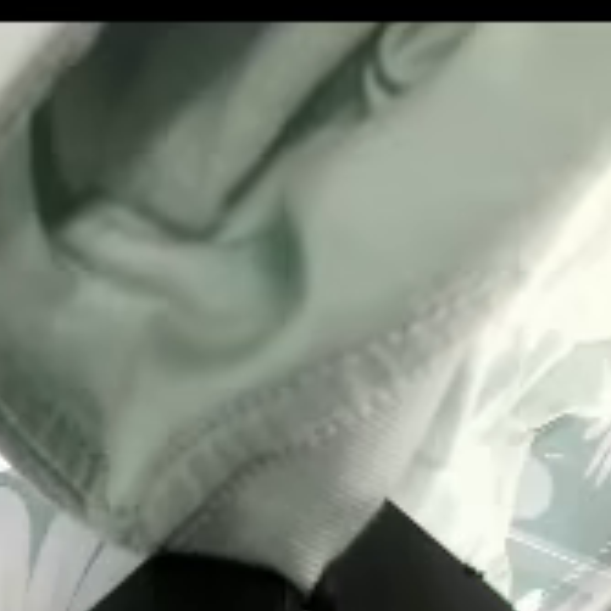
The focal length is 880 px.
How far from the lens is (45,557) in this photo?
0.605 feet

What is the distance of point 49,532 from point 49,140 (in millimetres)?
83

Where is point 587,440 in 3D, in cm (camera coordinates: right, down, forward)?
(12.3, 5.9, 38.0)

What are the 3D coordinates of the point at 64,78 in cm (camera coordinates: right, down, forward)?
(-3.9, -3.7, 14.4)

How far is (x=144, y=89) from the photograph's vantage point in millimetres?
154

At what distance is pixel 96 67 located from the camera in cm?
14.7

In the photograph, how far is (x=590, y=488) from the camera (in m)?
0.409

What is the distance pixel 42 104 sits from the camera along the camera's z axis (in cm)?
14.4

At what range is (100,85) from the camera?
0.489ft

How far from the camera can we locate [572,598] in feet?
1.499

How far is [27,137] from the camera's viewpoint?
5.70 inches

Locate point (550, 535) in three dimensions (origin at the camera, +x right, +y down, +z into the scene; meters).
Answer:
(0.112, 0.106, 0.397)

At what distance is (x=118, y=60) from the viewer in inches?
5.88
